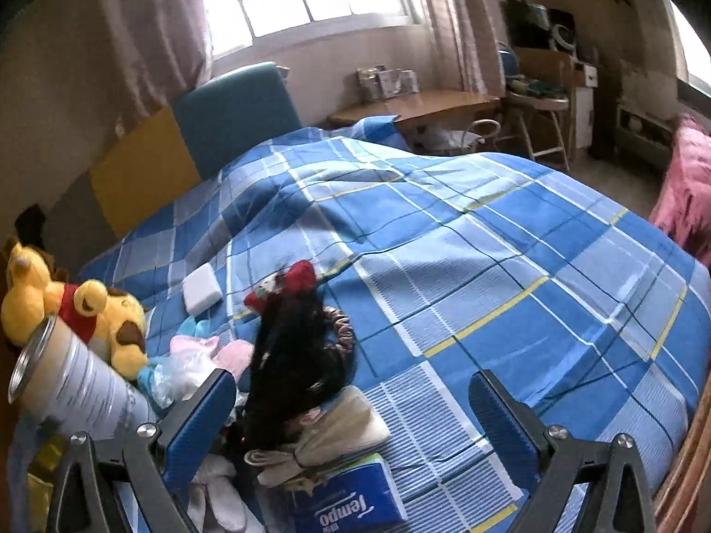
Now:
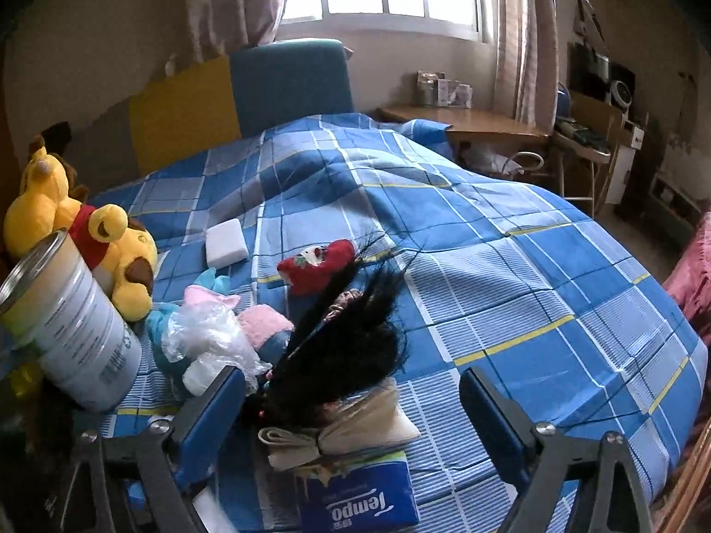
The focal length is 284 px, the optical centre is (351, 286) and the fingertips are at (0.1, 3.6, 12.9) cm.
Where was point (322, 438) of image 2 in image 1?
[298, 453]
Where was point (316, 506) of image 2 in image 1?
[306, 515]
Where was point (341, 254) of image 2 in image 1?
[299, 275]
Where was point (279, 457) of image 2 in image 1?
[266, 475]
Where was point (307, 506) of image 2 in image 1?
[298, 516]
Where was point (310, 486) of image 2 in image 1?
[298, 498]
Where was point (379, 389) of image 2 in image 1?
[342, 398]
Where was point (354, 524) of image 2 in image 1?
[341, 528]
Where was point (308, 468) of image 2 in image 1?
[294, 482]
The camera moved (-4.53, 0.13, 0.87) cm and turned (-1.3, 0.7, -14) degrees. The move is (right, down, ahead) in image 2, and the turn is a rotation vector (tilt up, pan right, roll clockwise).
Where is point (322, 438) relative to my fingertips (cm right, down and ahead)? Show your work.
Same point in image 1: (298, 453)
Lens distortion: too large to triangulate
Depth by eye ~ 15.8 cm
Right of the camera ~ -1.8 cm
Down from the camera ~ 9.5 cm
Offset = (right, down, depth) - fingertips = (-1.8, 9.5, 15.8) - (0.1, 3.6, 12.9) = (-1.9, 5.9, 2.9) cm
Between the fingers? no
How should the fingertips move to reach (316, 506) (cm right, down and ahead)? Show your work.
Same point in image 1: (306, 515)
Lens distortion: too large to triangulate
Depth by eye ~ 13.4 cm
Right of the camera ~ -2.2 cm
Down from the camera ~ 13.4 cm
Offset = (right, down, depth) - fingertips = (-2.2, 13.4, 13.4) - (0.1, 3.6, 12.9) = (-2.3, 9.8, 0.5) cm
Between the fingers? no
